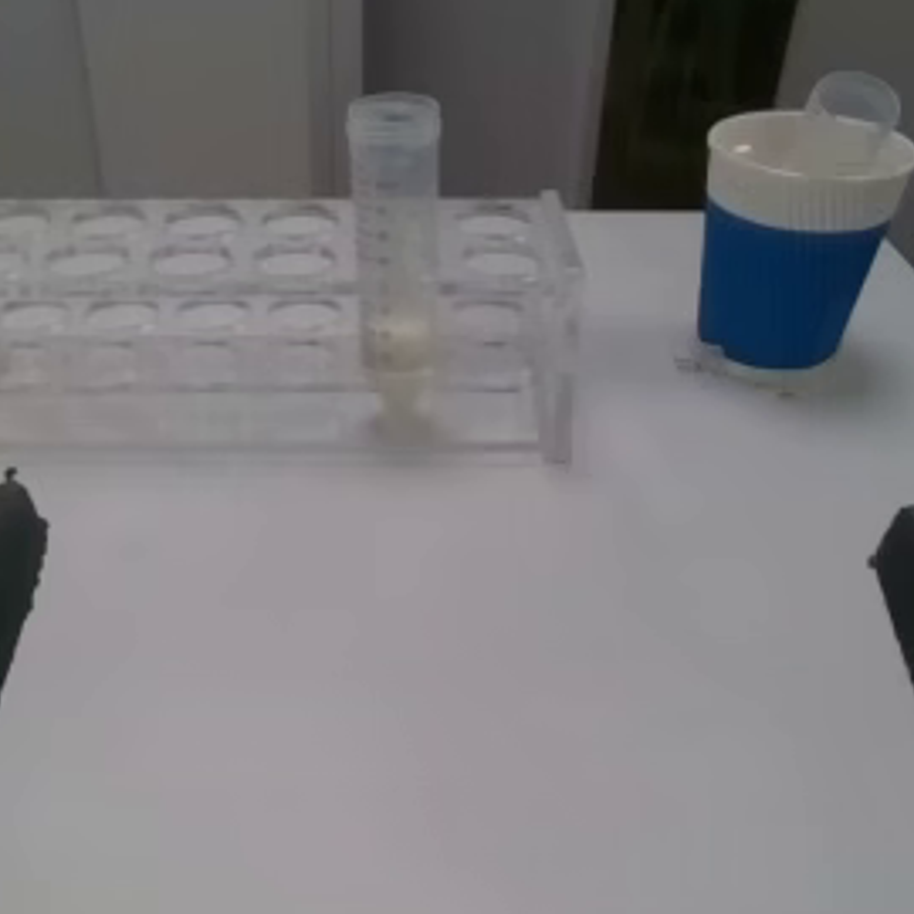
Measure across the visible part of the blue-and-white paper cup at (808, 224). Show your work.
Physical span ≈ 11.4 cm
Opposite edges: (800, 369), (817, 92)
Span in pixels = sqrt((817 - 800)^2 + (369 - 92)^2) = 278 px
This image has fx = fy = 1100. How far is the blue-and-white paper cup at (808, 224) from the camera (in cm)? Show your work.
Depth = focal length * physical span / span in pixels = 1100 * 11.4 / 278 = 45.1 cm
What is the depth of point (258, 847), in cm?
27.8
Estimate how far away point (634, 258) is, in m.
0.553
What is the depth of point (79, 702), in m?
0.317
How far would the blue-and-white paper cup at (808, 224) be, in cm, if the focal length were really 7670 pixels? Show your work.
Depth = focal length * physical span / span in pixels = 7670 * 11.4 / 278 = 314.5 cm
